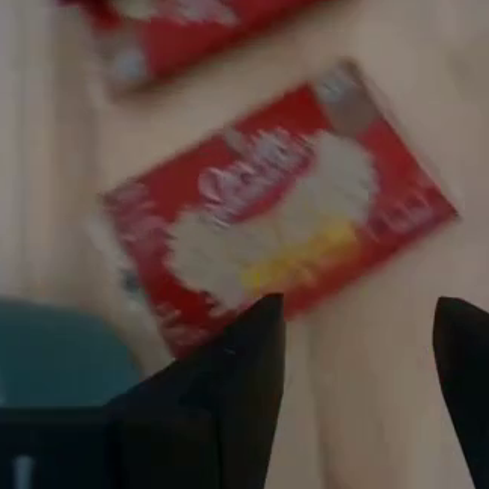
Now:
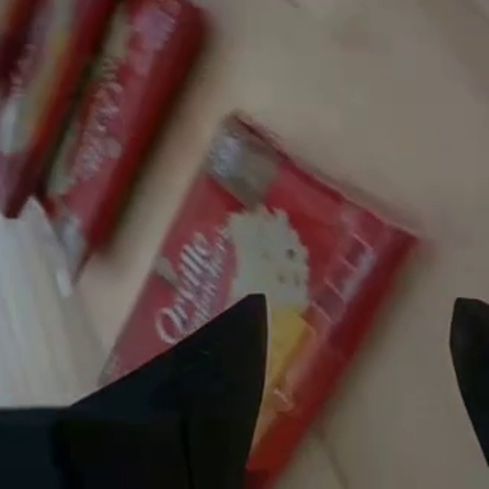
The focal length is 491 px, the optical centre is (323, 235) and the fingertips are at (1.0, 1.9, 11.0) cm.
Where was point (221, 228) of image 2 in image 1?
[307, 136]
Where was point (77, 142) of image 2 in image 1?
out of view
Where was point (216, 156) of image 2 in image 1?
[326, 83]
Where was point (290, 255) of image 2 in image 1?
[362, 183]
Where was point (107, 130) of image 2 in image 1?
out of view
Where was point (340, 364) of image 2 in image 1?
[361, 272]
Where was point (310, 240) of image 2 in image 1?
[383, 183]
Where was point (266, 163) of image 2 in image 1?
[368, 112]
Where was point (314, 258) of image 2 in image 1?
[381, 196]
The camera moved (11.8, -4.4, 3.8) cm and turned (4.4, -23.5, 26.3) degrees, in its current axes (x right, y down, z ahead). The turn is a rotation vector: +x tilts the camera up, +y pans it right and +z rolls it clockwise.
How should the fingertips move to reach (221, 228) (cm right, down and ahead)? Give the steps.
Match in image 1: (307, 136)
Lens distortion: small
Corrected for the turn = (307, 136) rotated by (-4.4, 23.5, -26.3) degrees = (472, 140)
Shift in x = 472 - 221 = 251 px
Pixels from centre = 472 - 323 = 149 px
Depth = (focal length * move right - pixels from centre * move ahead) / shift = (491 * 11.8 - 149 * 3.8) / 251 = (5793.8 - 566.2) / 251 = 5227.6 / 251 = 20.8 cm
Right of the camera = (x - centre x) * depth / focal length = (221 - 323) * 20.8 / 491 = -4.3 cm
Down from the camera = (y - centre y) * depth / focal length = (228 - 235) * 20.8 / 491 = -0.3 cm
Offset = (right, down, depth) - fingertips = (-4.3, -0.3, 20.8) - (1.0, 1.9, 11.0) = (-5.3, -2.2, 9.8) cm
If I closed now, would that point be between the fingertips? no
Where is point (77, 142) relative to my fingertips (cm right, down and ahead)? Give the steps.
Match in image 1: out of view, so can't triangulate
Estimated depth ~ 26.3 cm
Right of the camera = (x - centre x) * depth / focal length = (77 - 323) * 26.3 / 491 = -13.2 cm
Down from the camera = (y - centre y) * depth / focal length = (142 - 235) * 26.3 / 491 = -5.0 cm
Offset = (right, down, depth) - fingertips = (-13.2, -5.0, 26.3) - (1.0, 1.9, 11.0) = (-14.2, -6.9, 15.3) cm
If I closed now, would that point be between the fingertips? no
